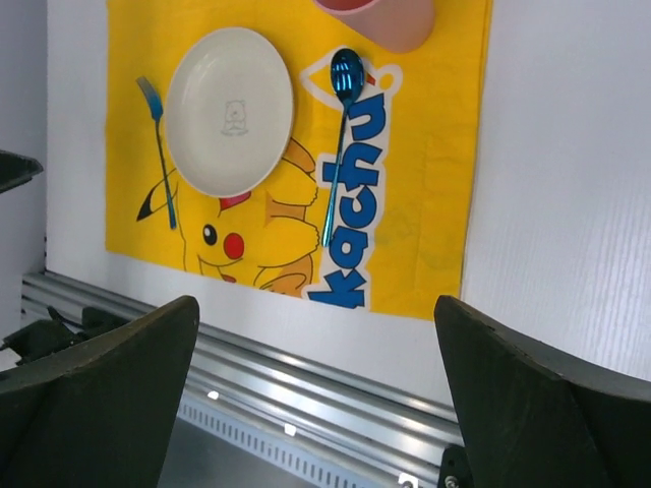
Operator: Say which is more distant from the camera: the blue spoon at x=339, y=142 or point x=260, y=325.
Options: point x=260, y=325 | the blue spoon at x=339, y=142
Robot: point x=260, y=325
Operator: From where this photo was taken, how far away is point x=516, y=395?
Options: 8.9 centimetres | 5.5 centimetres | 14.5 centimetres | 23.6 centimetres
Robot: 8.9 centimetres
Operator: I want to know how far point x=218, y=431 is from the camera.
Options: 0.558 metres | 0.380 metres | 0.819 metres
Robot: 0.558 metres
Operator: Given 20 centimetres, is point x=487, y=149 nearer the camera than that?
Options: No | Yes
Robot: No
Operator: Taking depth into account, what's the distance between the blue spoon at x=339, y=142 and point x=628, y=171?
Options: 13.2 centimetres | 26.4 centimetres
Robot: 26.4 centimetres
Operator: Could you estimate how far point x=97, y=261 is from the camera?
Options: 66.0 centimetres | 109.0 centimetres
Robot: 66.0 centimetres
